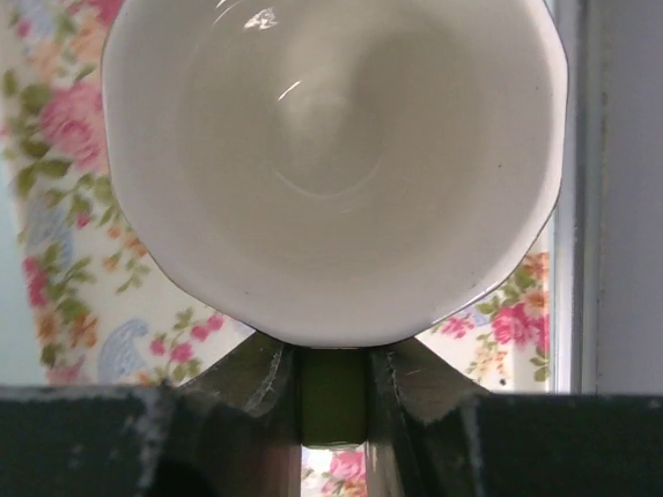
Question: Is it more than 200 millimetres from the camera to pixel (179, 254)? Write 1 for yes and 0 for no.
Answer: 0

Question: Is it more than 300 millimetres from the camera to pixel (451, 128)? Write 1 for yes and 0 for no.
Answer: 0

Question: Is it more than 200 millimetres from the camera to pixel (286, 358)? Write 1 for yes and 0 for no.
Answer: 0

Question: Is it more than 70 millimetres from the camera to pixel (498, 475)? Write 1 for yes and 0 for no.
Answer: 0

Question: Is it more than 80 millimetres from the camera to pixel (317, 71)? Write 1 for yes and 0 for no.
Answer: 1

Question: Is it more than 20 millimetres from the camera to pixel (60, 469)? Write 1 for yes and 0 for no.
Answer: 1

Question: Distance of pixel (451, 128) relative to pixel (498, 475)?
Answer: About 84 millimetres.

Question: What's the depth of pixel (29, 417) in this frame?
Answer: About 34 millimetres.

